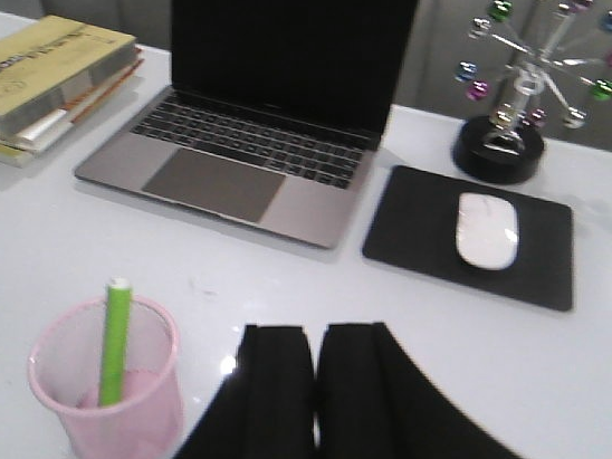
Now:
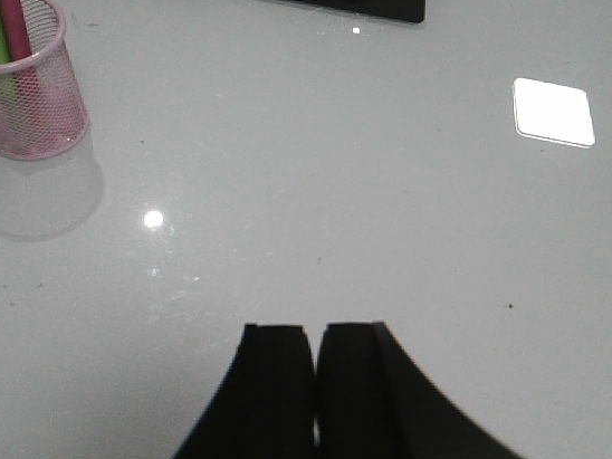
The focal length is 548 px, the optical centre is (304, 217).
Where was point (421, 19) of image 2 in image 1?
[569, 307]
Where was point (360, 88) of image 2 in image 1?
[503, 405]
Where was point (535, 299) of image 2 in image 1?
out of view
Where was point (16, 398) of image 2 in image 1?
out of view
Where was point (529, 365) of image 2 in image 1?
out of view
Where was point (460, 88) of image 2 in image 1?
out of view
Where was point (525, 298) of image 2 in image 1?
out of view
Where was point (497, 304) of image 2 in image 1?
out of view
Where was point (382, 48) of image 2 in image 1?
[528, 347]
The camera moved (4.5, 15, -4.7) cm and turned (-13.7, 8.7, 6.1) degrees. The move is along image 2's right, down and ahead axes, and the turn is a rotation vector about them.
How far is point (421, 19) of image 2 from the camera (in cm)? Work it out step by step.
Match in image 1: (569, 307)
Lens distortion: small
Corrected for the turn = (569, 307) rotated by (13.7, -8.7, -6.1) degrees = (472, 151)
Disparity in y = 151 - 19 = 132 px
Pixels from centre = 151 - 217 = -66 px
Depth = (focal length · move down - pixels from centre · move ahead) / disparity = (548 · 15 - (-66) · (-4.7)) / 132 = (8220 - 310.2) / 132 = 7909.8 / 132 = 59.9 cm
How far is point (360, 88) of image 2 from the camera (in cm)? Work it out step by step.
Match in image 1: (503, 405)
Lens distortion: small
Corrected for the turn = (503, 405) rotated by (13.7, -8.7, -6.1) degrees = (417, 247)
Disparity in y = 247 - 88 = 159 px
Pixels from centre = 247 - 217 = 30 px
Depth = (focal length · move down - pixels from centre · move ahead) / disparity = (548 · 15 - 30 · (-4.7)) / 159 = (8220 - (-141)) / 159 = 8361 / 159 = 52.6 cm
